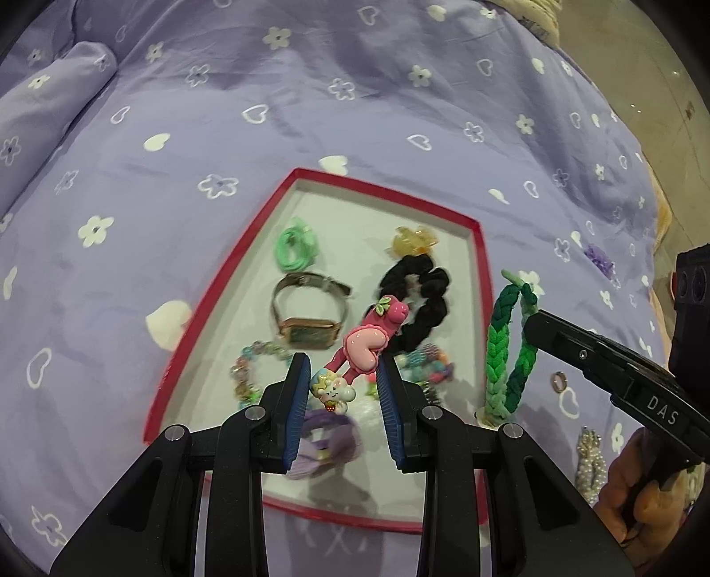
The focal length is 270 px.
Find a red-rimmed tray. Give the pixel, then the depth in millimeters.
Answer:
(483, 275), 233 millimeters

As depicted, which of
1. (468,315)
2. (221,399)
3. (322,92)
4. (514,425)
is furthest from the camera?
(322,92)

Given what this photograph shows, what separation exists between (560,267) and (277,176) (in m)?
0.407

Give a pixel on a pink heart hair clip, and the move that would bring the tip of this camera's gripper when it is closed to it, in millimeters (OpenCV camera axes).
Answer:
[364, 351], offset (10, -9, -14)

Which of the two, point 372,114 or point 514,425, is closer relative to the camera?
point 514,425

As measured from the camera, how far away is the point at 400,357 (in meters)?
0.191

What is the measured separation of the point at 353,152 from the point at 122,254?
0.967ft

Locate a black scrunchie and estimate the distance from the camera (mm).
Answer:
(421,301), 218 mm

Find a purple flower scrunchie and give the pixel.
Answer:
(598,258)

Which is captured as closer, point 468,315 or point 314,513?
point 314,513

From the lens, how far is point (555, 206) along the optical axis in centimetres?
40.3

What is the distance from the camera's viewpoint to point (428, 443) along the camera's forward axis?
0.226 feet

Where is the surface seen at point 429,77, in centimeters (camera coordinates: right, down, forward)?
(14.9, -36.7, 34.5)

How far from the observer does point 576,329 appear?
109mm

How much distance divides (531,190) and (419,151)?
25.1 centimetres

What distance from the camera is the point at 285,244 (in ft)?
0.769

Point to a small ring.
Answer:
(558, 382)

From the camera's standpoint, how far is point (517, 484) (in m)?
0.044

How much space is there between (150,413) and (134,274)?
122 millimetres

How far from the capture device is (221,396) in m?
0.159

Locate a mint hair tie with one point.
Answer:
[296,244]

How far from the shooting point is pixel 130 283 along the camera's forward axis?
0.578 feet

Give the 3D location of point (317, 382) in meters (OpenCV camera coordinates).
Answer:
(-0.011, 0.040, 0.117)
